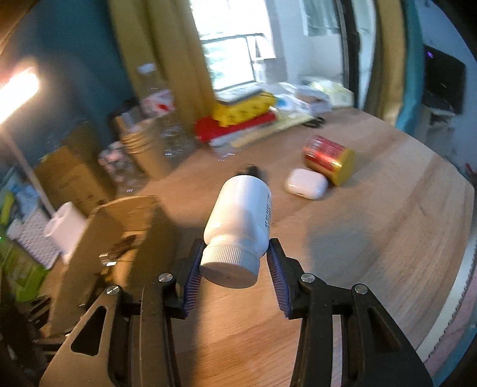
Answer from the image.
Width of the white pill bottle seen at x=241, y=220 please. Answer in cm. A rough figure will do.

4 cm

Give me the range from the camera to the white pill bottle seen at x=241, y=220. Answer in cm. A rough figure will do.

10 cm

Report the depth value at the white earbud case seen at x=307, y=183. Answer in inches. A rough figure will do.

9 in

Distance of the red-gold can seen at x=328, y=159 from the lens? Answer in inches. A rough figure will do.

9 in

